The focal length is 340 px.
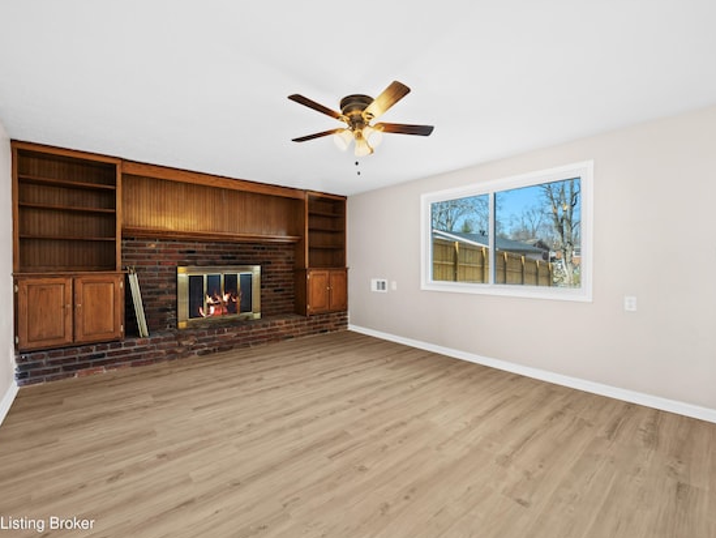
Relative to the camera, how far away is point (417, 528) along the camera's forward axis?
1520mm

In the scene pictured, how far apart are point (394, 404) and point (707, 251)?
2.67 m

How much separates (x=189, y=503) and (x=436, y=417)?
5.57ft

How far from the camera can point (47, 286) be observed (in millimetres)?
3422

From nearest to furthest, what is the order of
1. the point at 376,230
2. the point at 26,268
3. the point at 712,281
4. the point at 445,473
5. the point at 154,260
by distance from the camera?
the point at 445,473 < the point at 712,281 < the point at 26,268 < the point at 154,260 < the point at 376,230

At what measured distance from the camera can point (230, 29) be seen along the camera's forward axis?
1716 mm

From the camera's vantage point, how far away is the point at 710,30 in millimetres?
1670

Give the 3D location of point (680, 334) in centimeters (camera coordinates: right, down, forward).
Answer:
(254, 52, 259)

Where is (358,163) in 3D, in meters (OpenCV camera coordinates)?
(0.01, -1.20, 3.83)

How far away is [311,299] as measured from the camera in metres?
5.44

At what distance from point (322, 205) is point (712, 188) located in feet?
15.8

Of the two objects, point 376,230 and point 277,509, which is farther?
point 376,230

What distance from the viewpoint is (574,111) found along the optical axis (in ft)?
8.40

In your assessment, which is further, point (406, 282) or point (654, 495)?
point (406, 282)

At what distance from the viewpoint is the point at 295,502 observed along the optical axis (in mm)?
1702

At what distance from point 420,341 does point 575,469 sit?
2.78 m

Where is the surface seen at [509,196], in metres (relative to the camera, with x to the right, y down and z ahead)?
(1.73, -0.82, 3.79)

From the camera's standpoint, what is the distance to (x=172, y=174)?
14.0 feet

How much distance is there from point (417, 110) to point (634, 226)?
82.4 inches

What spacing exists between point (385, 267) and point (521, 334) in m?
2.25

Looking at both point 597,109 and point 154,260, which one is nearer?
point 597,109

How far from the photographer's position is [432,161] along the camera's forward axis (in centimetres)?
383

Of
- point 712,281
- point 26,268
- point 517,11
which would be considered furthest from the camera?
point 26,268
